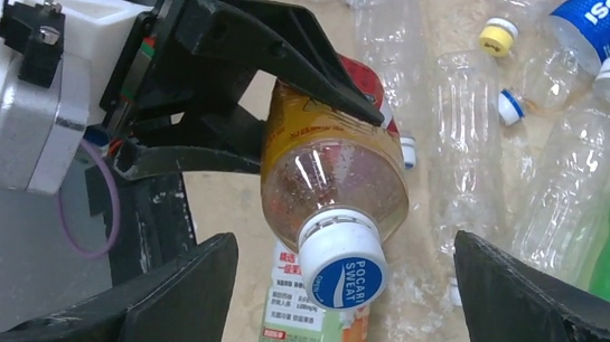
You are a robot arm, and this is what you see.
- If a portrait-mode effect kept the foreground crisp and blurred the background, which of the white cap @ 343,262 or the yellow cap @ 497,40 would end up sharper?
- The white cap.
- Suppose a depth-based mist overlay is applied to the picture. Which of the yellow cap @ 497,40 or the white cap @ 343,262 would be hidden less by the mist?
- The white cap.
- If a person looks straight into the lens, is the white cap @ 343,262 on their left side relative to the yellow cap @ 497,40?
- No.
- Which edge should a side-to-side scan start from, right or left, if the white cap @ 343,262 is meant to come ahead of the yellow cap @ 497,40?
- Left.
